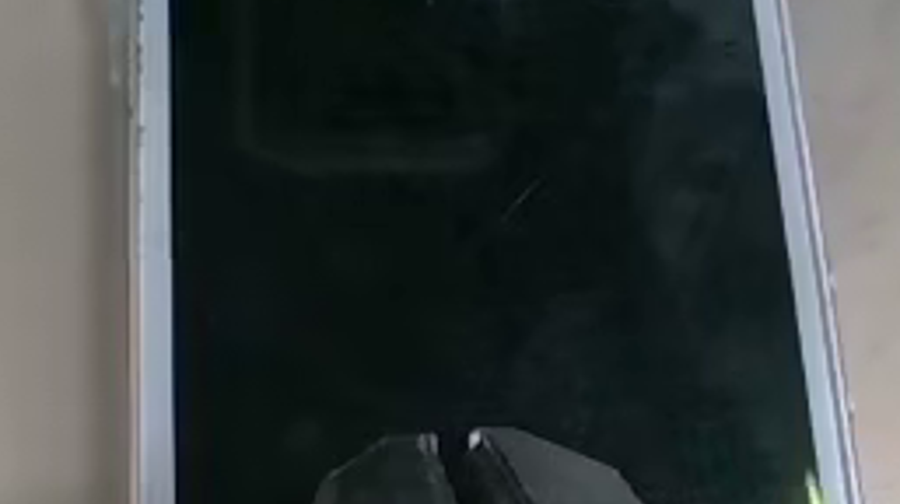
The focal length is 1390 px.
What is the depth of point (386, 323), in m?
0.108
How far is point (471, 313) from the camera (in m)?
0.108
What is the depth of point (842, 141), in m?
0.127
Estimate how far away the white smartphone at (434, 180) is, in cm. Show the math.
Real size ≈ 5.4 cm
Edges: (134, 180), (810, 180)
Apparent size = 810 - 134 = 676 px
Depth = focal length * real size / apparent size = 1390 * 5.4 / 676 = 11.1 cm
